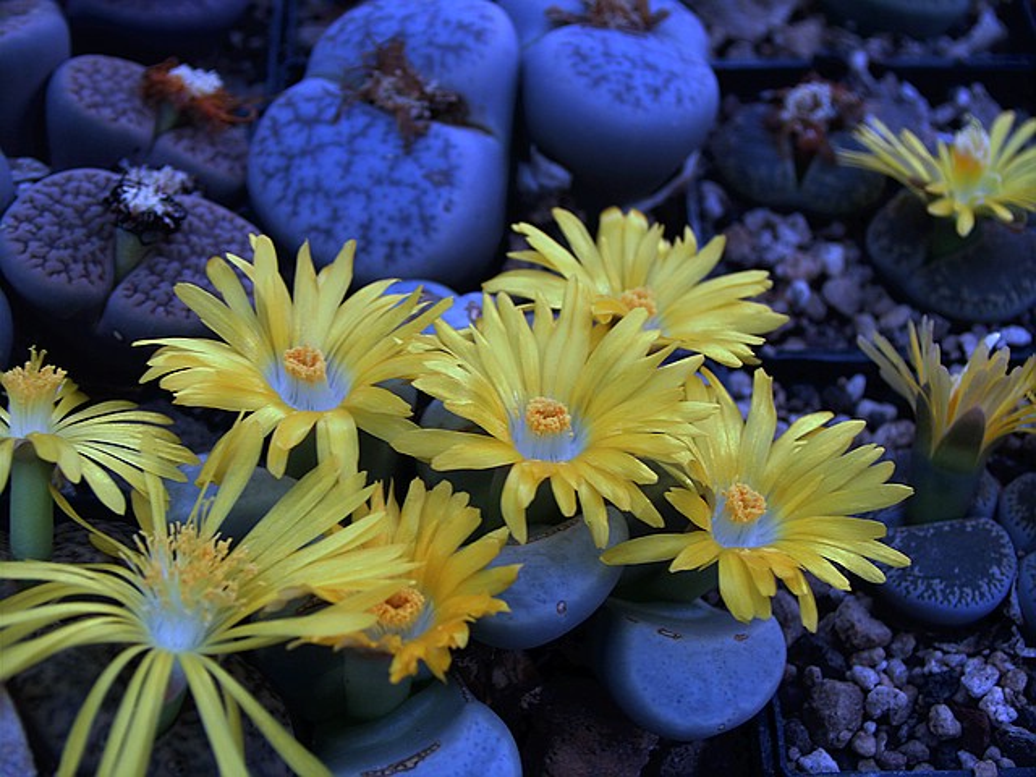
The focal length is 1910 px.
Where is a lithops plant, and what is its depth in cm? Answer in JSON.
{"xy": [149, 120], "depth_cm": 25.3}
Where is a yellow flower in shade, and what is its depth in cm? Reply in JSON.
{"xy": [559, 407], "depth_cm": 19.6}
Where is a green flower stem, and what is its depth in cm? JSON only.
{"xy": [31, 505], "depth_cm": 19.1}
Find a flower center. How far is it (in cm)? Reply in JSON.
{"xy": [188, 585], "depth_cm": 18.0}
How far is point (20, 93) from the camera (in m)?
0.253
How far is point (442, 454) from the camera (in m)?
0.188
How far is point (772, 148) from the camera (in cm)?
28.5
